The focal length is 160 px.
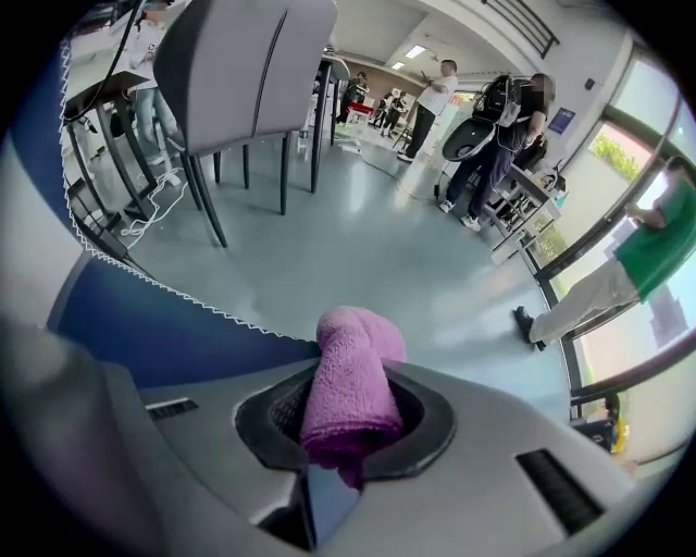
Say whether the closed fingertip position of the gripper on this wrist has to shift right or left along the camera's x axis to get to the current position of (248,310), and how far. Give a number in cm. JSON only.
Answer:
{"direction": "left", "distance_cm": 34.1}

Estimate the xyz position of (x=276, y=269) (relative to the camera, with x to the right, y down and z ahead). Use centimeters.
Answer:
(-28.8, -1.8, 61.8)

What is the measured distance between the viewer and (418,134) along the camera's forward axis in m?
1.733

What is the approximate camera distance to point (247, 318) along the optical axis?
49.3cm

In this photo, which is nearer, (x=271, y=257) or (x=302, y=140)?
(x=271, y=257)

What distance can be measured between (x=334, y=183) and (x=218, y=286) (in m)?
0.978

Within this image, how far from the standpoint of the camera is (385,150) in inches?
81.06

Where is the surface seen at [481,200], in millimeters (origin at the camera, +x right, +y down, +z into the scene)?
(1235, -687, 1219)

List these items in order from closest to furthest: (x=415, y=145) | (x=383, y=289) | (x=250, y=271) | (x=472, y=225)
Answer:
(x=250, y=271)
(x=383, y=289)
(x=472, y=225)
(x=415, y=145)

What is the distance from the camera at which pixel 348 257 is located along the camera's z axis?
74.8 centimetres

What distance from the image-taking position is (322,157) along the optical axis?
131.6cm

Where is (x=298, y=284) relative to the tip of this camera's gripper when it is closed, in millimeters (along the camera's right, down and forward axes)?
(-188, -12, 505)

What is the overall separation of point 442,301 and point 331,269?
579 millimetres

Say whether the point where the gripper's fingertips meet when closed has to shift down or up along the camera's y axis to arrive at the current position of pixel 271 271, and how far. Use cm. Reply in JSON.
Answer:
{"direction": "up", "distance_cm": 6.3}

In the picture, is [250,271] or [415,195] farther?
[415,195]

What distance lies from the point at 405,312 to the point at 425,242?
0.563 meters

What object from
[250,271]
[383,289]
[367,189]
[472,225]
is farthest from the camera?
[472,225]

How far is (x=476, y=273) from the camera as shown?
1014 mm

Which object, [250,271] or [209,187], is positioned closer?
[250,271]

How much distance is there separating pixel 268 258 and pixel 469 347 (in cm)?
101.9

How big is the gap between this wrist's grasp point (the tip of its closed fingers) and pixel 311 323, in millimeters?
472

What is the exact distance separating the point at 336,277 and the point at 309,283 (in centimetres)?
11.5

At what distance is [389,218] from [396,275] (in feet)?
1.493

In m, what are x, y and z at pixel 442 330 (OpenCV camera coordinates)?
(0.426, 0.260, 0.676)

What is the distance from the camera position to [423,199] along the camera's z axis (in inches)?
54.98

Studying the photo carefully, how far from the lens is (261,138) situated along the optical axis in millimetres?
393

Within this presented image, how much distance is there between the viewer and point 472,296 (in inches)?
34.14
